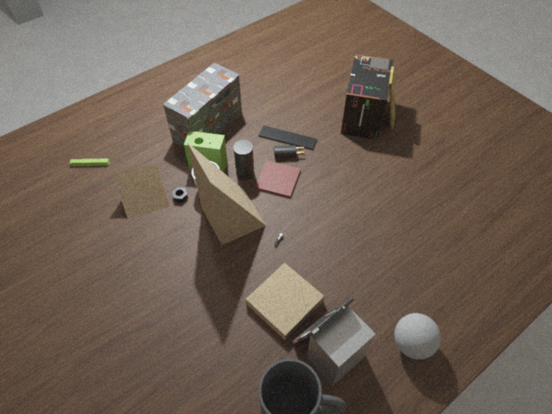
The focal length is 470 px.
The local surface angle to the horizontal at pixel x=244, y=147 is 0°.
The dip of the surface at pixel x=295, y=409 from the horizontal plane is 0°.
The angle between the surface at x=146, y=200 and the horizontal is 54°.
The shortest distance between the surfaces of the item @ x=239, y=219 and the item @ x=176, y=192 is 3.6 cm.
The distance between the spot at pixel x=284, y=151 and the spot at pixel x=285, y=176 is 5.5 cm.
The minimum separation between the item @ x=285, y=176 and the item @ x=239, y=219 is 2.0 cm.
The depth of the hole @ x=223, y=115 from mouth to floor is 0.4 cm.
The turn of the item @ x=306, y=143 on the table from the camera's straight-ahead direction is 70°.
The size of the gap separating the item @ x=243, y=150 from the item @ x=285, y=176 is 1.3 cm.
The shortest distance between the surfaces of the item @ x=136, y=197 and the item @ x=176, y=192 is 1.2 cm.
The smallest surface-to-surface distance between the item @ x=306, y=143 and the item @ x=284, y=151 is 1.2 cm.
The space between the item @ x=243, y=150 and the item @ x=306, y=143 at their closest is 8.5 cm.
